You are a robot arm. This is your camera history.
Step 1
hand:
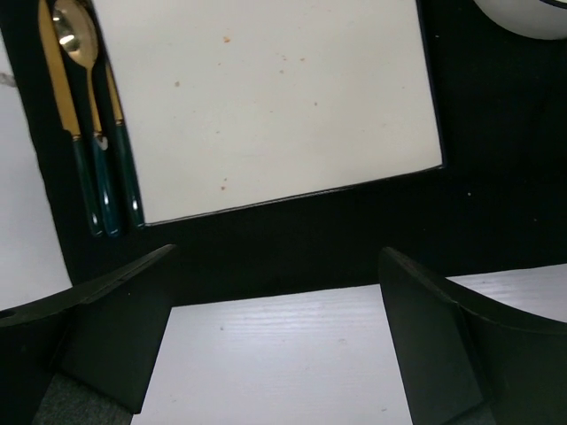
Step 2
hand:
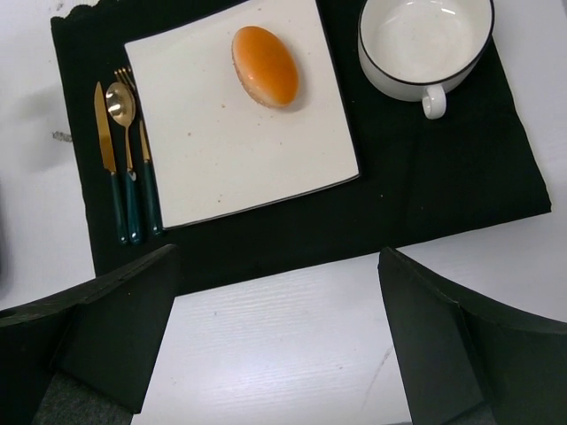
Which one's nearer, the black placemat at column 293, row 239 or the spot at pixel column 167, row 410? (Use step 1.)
The black placemat at column 293, row 239.

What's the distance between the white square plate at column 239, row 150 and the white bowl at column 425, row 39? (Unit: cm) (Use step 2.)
Best guess: 20.6 centimeters.

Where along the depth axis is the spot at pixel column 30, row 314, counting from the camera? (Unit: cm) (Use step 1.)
It's about 7.7 centimeters away.

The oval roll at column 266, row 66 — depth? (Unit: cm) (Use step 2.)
31.2 centimeters or so.

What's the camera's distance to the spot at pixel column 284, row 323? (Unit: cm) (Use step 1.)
About 27.1 centimeters.

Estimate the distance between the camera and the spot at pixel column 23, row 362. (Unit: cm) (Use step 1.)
6.7 centimeters or so.

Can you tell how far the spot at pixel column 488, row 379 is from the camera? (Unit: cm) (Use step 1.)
Approximately 6.2 centimeters.

